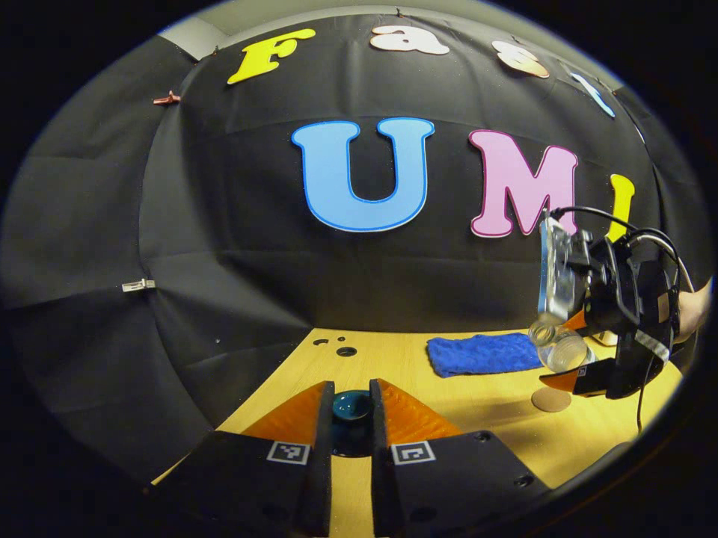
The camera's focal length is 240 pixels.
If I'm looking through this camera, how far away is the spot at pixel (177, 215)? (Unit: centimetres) The camera is 51.8 cm from the spot at pixel (177, 215).
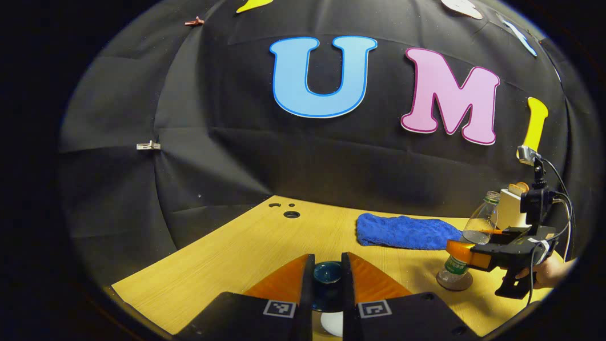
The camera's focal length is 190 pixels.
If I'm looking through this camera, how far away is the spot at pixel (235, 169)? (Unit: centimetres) The camera is 69.7 cm from the spot at pixel (235, 169).
